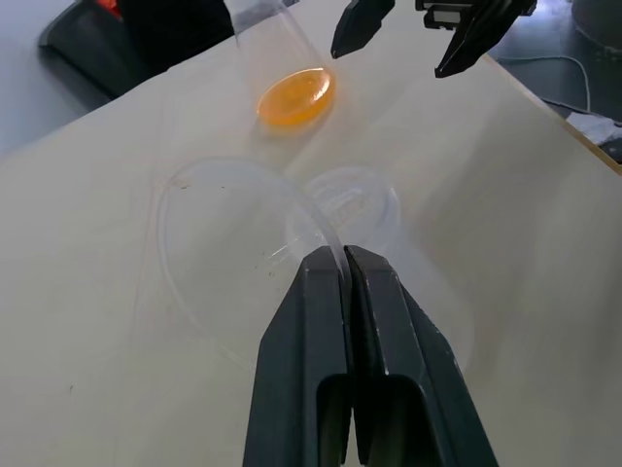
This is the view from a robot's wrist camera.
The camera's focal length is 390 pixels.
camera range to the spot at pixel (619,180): 243 millimeters.
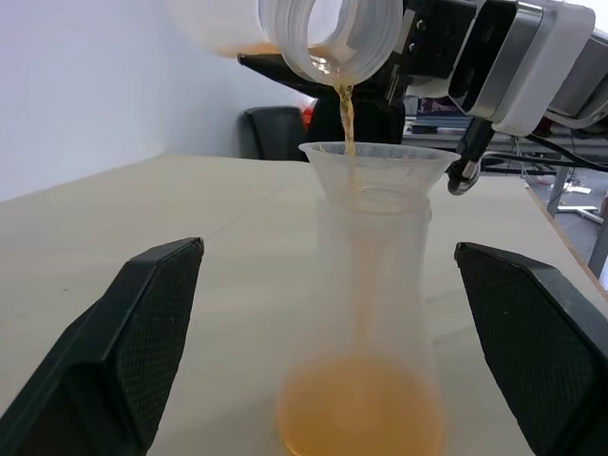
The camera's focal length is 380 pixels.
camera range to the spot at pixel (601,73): 168 millimeters.
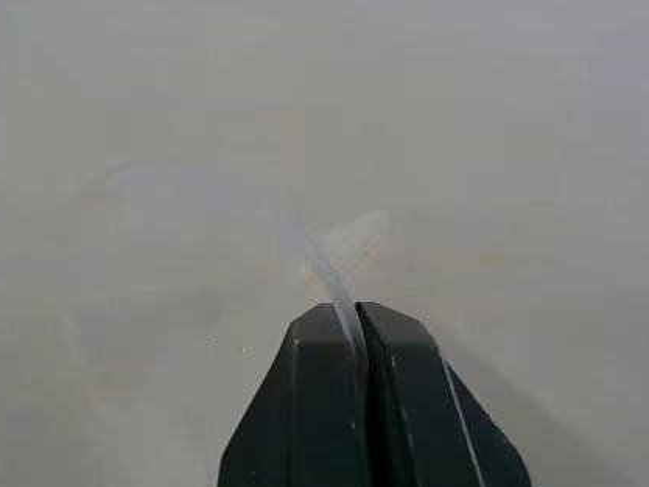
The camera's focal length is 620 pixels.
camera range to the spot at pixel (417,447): 61 millimeters.
